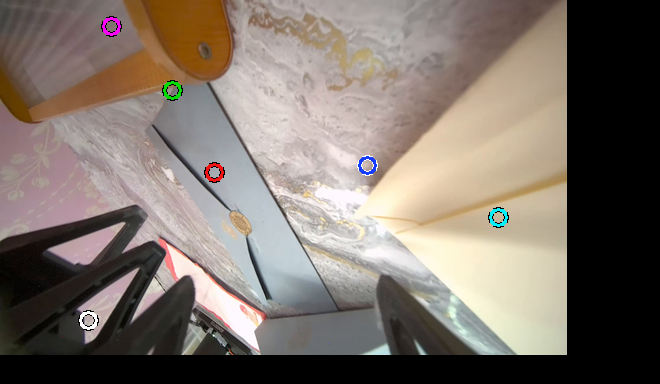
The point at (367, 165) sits 3.9 inches from the camera.
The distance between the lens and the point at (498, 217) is 3.1 inches.
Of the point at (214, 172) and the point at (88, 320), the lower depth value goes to the point at (214, 172).
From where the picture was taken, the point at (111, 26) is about 5.9 inches away.
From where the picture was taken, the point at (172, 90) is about 5.9 inches away.
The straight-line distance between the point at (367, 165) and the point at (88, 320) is 31.1 inches.
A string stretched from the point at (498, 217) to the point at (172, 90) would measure 7.8 inches.
